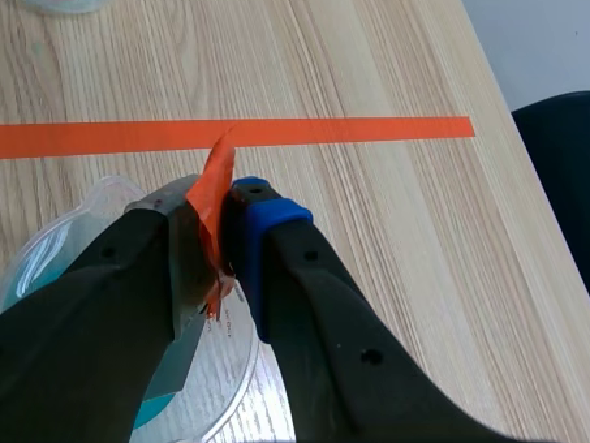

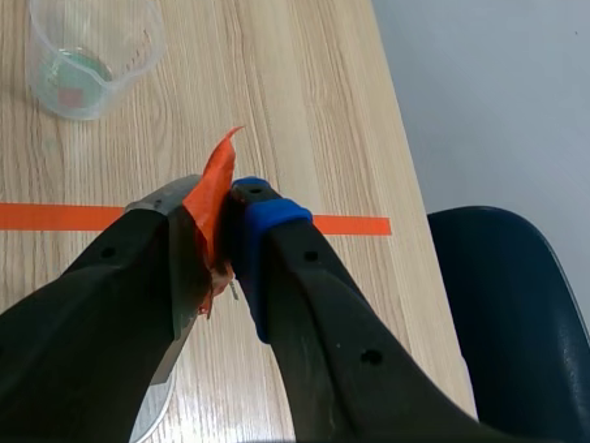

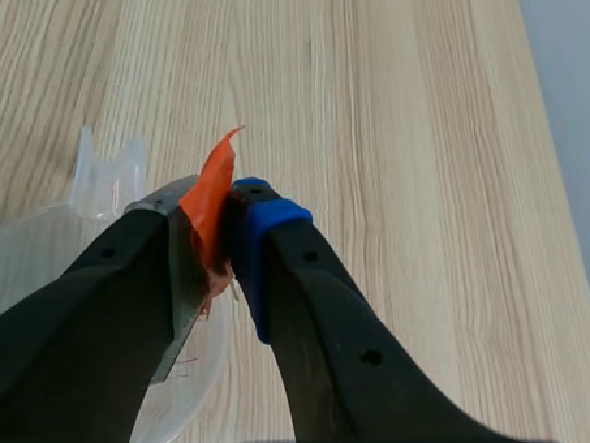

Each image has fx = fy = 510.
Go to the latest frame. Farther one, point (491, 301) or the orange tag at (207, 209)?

Point (491, 301).

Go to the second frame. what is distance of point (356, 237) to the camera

Around 21.2in.

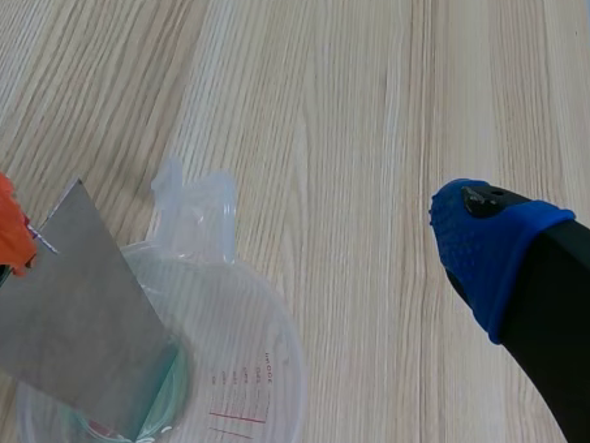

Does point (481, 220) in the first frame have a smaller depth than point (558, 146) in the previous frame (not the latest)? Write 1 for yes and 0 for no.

1

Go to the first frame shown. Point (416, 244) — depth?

Around 15.0in.

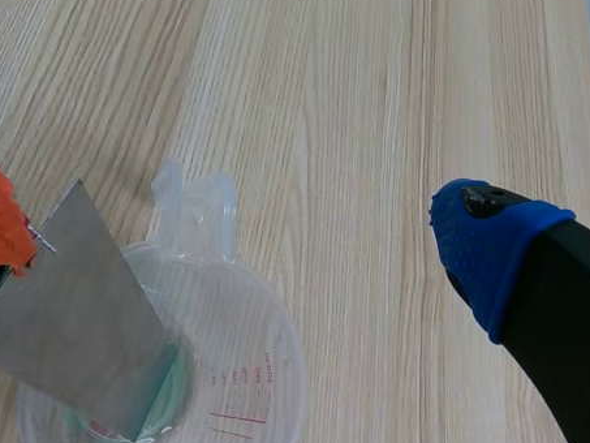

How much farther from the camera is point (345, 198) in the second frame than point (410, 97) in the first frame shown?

4.6in.

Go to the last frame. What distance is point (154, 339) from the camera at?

Around 8.2in.

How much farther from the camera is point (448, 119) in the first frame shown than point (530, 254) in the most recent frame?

14.1in.

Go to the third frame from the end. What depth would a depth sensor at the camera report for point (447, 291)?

Around 14.5in.

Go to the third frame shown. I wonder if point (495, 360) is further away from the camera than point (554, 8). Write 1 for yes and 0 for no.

0

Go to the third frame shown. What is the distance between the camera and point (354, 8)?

Around 16.7in.

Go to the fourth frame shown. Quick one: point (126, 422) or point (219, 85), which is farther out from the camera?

Point (219, 85).

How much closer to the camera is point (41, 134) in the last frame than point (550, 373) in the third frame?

5.4in.

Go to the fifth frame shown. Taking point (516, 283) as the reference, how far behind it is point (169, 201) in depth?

Around 7.2in.

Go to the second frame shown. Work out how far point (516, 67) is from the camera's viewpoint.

Around 38.0in.

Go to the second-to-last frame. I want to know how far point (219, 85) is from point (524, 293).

Around 10.0in.

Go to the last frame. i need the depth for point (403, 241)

Around 13.4in.

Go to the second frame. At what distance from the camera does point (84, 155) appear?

Around 15.7in.

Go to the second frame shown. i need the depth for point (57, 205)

Around 14.8in.

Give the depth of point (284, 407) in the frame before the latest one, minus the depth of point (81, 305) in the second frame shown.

4.5in.

